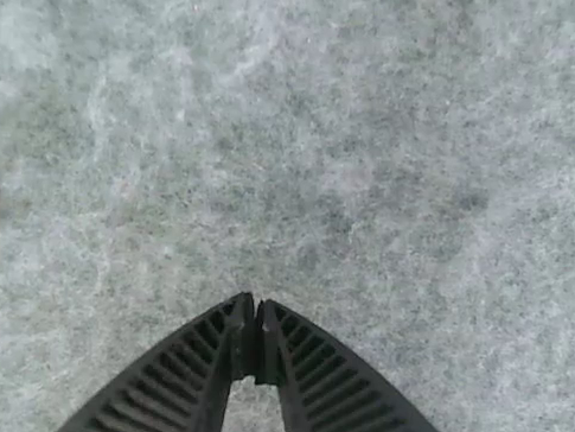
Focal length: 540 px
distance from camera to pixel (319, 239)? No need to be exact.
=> Around 15 cm.
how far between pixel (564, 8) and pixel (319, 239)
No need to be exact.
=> approx 10 cm
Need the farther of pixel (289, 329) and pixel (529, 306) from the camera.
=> Looks like pixel (529, 306).
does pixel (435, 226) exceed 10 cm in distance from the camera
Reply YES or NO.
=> YES
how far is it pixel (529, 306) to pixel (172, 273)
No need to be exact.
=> My estimate is 10 cm.
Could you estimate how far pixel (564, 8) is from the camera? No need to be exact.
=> Somewhere near 15 cm.
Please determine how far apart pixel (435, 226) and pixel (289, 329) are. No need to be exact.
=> Close to 5 cm.
